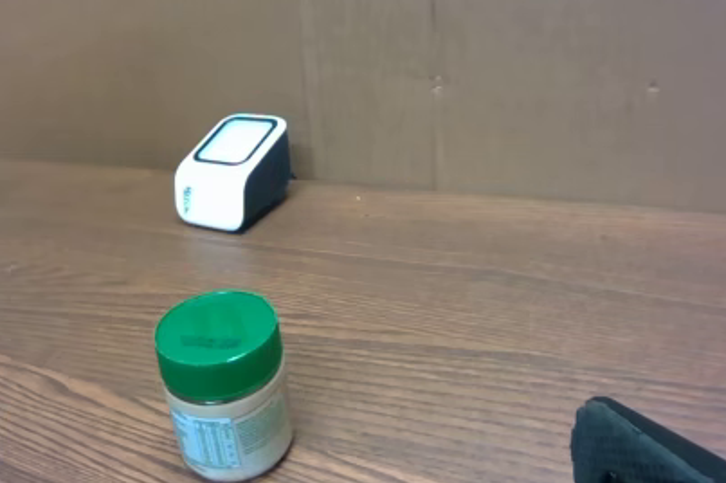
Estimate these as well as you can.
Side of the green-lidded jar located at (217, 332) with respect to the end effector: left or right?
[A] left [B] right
[A]
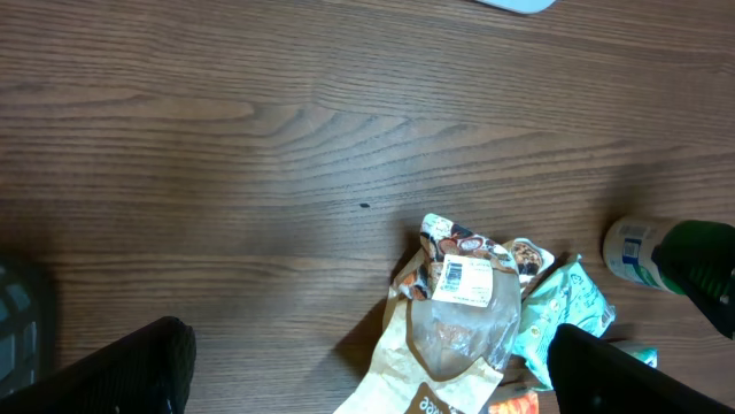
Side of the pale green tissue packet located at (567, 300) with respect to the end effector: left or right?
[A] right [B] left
[A]
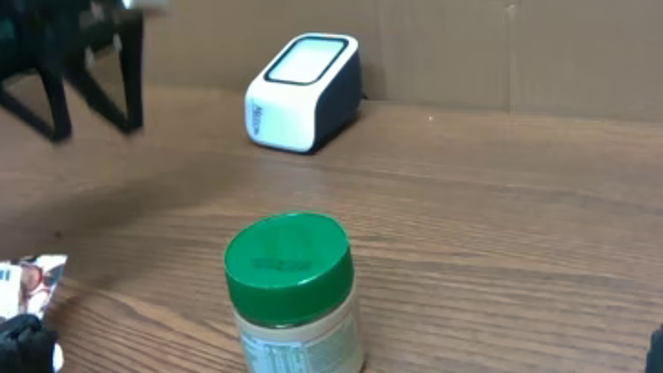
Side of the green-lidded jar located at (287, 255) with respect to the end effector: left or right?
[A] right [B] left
[B]
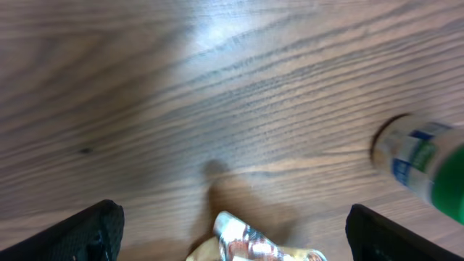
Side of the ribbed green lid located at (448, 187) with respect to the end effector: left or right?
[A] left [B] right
[B]
